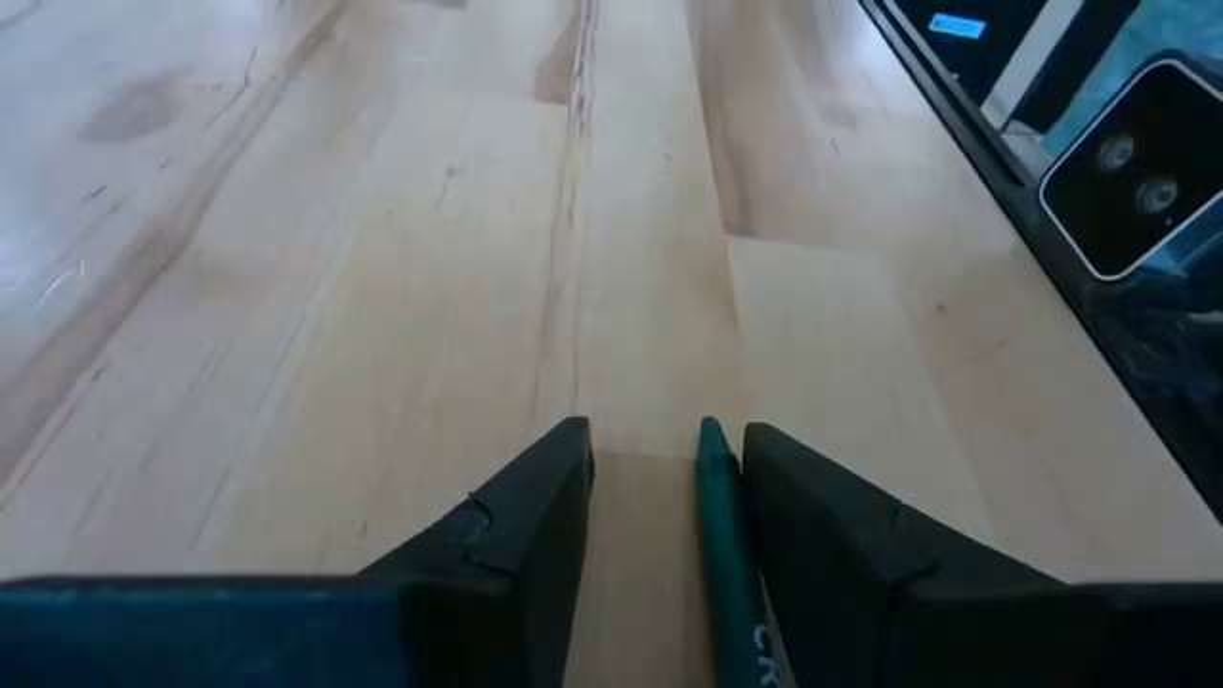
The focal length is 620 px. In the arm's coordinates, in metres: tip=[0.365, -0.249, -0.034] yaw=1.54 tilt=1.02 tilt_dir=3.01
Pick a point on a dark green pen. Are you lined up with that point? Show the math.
Dark green pen: at (717, 545)
Going straight down, the gripper lands at: (664, 475)
Error right in the image ≈ 0.006 m
Error up in the image ≈ -0.017 m
Image right, in the arm's axes = (cos(yaw), sin(yaw)) = (cos(1.54), sin(1.54)) = (0.031, 1.000)
Image up, in the arm's axes = (-sin(yaw), cos(yaw)) = (-1.000, 0.031)
Move = error right × image right + error up × image up = 0.006 × (0.031, 1.000) + (-0.017) × (-1.000, 0.031) = (0.017, 0.005) m
Target = tip + move = (0.365, -0.249) + (0.017, 0.005) = (0.382, -0.244) m
Distance to move = √(0.017² + 0.005²) = 0.018 m
Lined up (within 0.02 m)? 0.018 < 0.02, so yes
